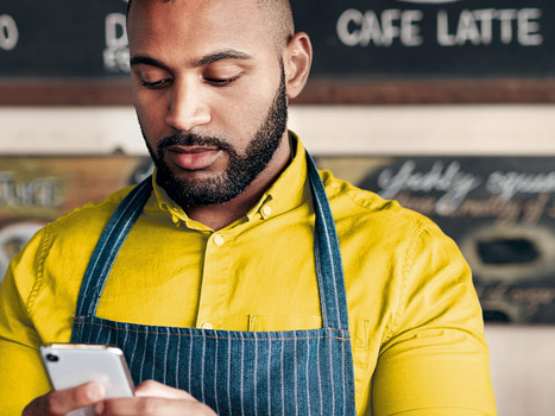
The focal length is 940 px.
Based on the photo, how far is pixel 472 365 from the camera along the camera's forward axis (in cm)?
113

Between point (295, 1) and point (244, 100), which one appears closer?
point (244, 100)

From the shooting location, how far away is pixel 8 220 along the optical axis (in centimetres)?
302

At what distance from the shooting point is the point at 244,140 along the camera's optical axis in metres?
1.17

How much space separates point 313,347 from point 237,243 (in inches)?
6.8

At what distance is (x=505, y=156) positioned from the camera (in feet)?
9.50

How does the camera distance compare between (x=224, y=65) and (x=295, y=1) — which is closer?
(x=224, y=65)

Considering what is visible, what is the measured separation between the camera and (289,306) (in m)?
1.19

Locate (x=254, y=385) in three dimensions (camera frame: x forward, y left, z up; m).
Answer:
(1.17, 0.03, -0.22)

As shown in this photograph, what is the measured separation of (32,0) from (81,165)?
1.83 feet

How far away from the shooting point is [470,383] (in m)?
1.11

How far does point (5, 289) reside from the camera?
1289 mm

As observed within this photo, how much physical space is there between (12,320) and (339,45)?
1843 millimetres

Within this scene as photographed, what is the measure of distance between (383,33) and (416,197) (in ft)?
1.68

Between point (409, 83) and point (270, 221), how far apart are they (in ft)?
5.61

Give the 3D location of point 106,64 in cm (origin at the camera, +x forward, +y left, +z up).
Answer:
(296, 55, 46)

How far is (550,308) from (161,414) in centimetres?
216

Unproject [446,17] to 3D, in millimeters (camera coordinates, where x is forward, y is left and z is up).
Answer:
(2847, -504, 572)

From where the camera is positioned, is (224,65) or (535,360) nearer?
(224,65)

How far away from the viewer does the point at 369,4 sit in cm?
288

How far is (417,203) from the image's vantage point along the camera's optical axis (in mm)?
2924
